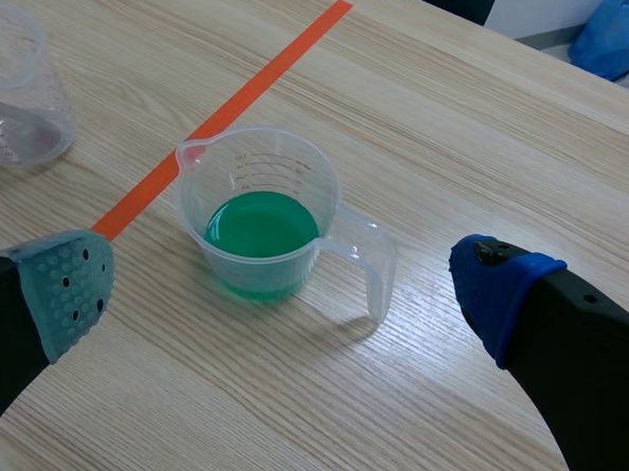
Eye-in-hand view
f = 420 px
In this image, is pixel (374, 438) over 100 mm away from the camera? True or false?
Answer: True.
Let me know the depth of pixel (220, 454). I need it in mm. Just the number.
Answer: 243
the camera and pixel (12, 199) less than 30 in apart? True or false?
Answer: True.
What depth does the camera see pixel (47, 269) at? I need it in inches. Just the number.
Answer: 3.5
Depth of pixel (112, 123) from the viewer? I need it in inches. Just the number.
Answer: 14.1
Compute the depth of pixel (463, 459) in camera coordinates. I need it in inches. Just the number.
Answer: 10.0
